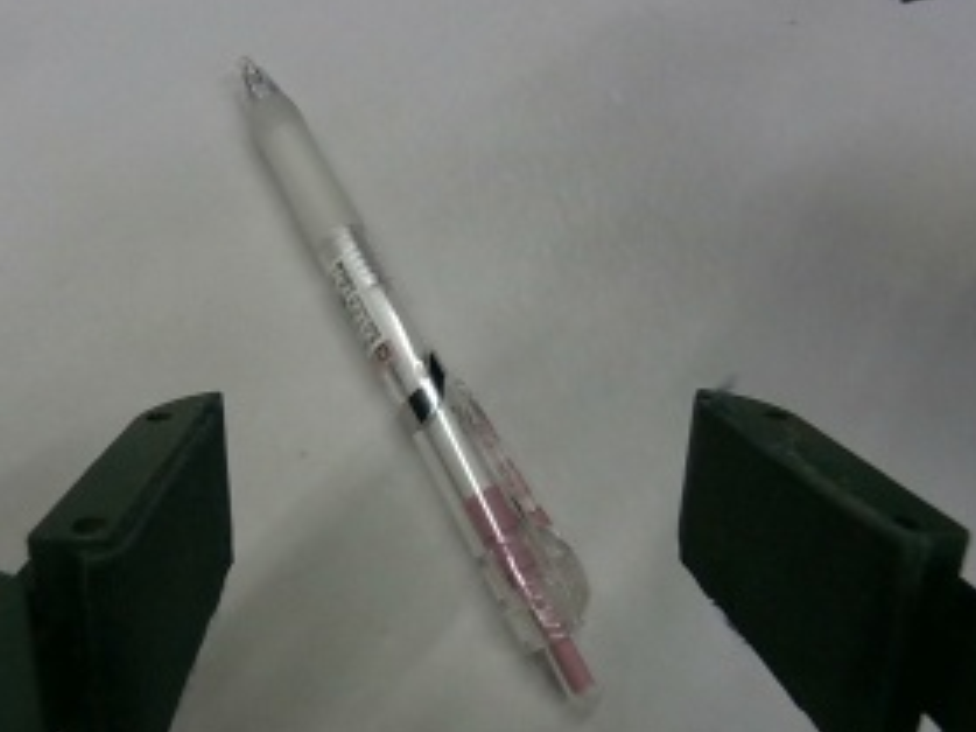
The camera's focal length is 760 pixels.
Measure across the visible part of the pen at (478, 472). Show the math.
Actual size ≈ 14.5 cm
Opposite edges: (268, 73), (593, 689)
Size in pixels = √((593 - 268)² + (689 - 73)²) = 696 px
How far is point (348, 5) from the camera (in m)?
0.20
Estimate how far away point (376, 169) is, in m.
0.18
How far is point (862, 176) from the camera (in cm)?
20.7
